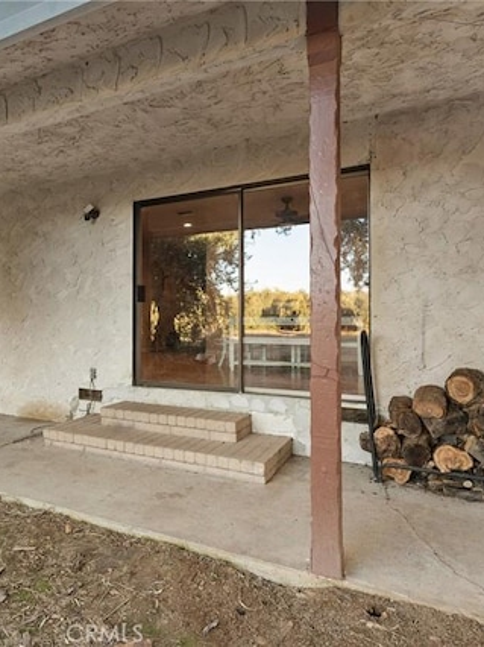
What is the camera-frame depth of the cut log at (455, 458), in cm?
291.3
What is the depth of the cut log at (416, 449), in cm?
306.4
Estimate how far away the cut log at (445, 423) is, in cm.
301.8
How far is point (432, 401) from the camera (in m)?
3.090
